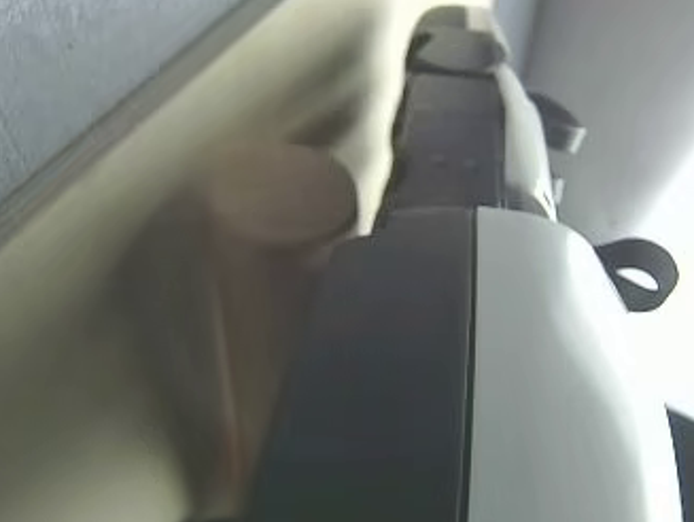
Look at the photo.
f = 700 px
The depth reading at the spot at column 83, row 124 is 0.107 meters.
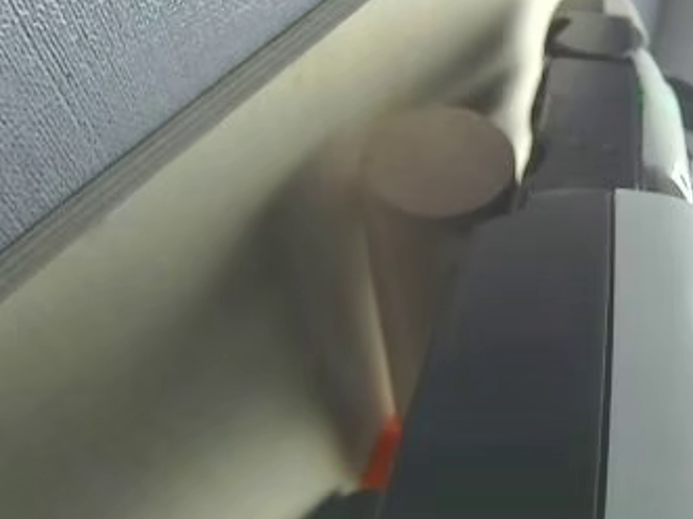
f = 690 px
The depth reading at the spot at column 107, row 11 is 0.089 meters.
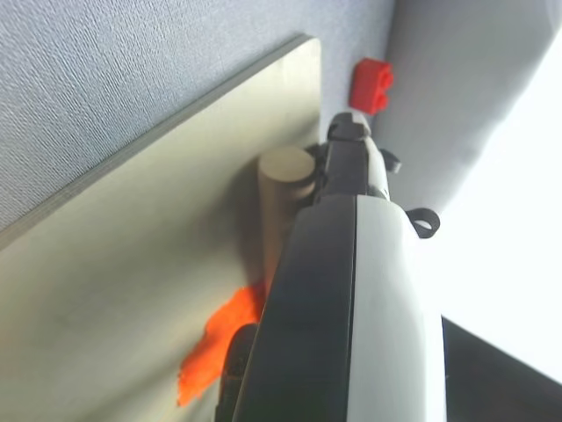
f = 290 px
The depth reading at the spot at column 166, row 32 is 0.088 meters.
